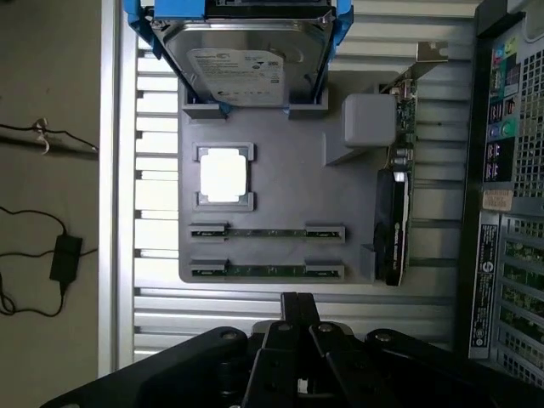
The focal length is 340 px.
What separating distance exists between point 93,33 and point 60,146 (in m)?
0.883

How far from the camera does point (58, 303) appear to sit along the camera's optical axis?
125.3 centimetres

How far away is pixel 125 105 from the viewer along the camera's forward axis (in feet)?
1.096

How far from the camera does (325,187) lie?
322 mm

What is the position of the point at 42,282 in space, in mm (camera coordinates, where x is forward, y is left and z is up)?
(1250, 862, -282)

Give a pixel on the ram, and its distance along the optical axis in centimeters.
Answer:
[268, 270], 31.7 centimeters

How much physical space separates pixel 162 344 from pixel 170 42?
0.287 metres

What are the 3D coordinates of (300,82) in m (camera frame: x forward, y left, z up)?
(0.251, -0.022, 0.095)

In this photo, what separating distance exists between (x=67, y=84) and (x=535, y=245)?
1.430 meters

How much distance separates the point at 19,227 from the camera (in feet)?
4.070

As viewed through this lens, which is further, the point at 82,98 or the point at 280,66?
the point at 82,98

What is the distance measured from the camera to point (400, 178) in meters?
0.250

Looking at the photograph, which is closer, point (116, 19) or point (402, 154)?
point (402, 154)

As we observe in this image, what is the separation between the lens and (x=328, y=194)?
12.70 inches

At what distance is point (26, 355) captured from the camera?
127.6 centimetres

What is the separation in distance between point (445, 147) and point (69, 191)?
4.203 ft

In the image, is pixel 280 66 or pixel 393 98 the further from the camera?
pixel 280 66

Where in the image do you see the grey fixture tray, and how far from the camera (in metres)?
(280, 182), 0.323 metres

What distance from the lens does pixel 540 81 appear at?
24.6cm
